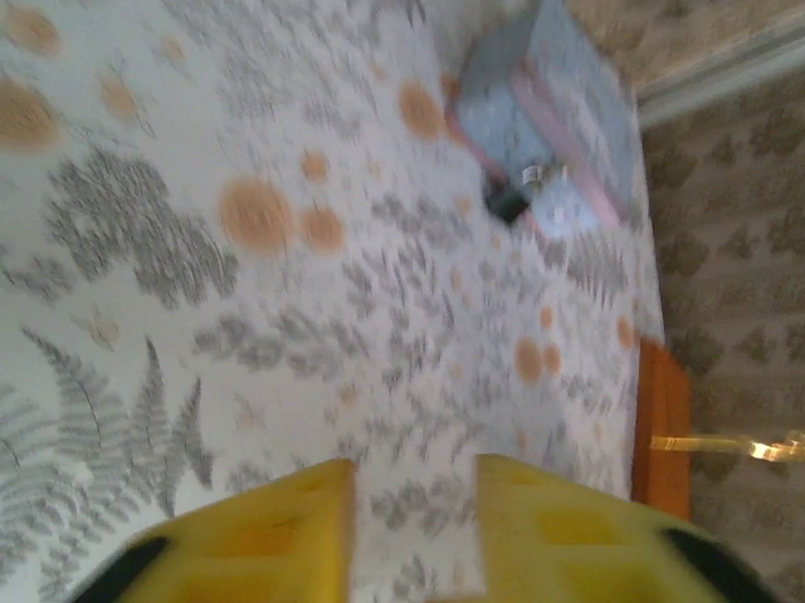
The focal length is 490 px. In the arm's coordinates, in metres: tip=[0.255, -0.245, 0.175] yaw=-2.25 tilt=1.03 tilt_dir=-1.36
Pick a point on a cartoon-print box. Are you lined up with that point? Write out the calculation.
Cartoon-print box: at (541, 106)
Going straight down, the gripper lands at: (138, 462)
Offset right in the image ≈ 0.210 m
Offset up in the image ≈ 0.239 m
Image right, in the arm's axes = (cos(yaw), sin(yaw)) = (cos(-2.25), sin(-2.25)) = (-0.628, -0.778)
Image up, in the arm's axes = (-sin(yaw), cos(yaw)) = (0.778, -0.628)
Move = offset right × image right + offset up × image up = 0.210 × (-0.628, -0.778) + 0.239 × (0.778, -0.628) = (0.054, -0.313) m
Goal = tip + move = (0.255, -0.245) + (0.054, -0.313) = (0.309, -0.558) m
Length of the move = √(0.054² + (-0.313)²) = 0.318 m
Lined up (within 0.02 m)? 0.318 ≥ 0.02, so no
